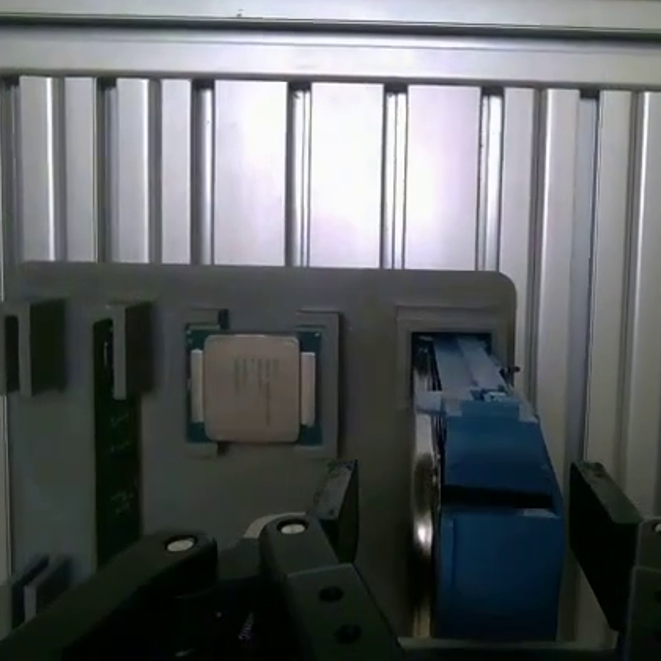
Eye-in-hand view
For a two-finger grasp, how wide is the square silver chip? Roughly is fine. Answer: 36 mm
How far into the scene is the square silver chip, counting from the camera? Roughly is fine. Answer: 230 mm
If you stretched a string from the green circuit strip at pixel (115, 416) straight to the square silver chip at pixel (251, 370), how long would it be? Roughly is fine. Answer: 53 mm
